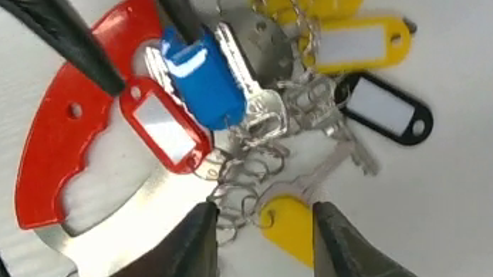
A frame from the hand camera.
Looking at this image, if the gripper moves 2 in forward, will the fingertips stop short of the blue-tagged key located at [205, 83]?

yes

To put the red tag located at [169, 132] at the blue-tagged key located at [205, 83], which way in the frame must it move? Answer with up or down.

up

From the camera's perspective, does the hand sit right or left of the red tag located at [169, 132]?

right

Which lateral direction decreases the gripper's distance from the blue-tagged key located at [205, 83]?

left

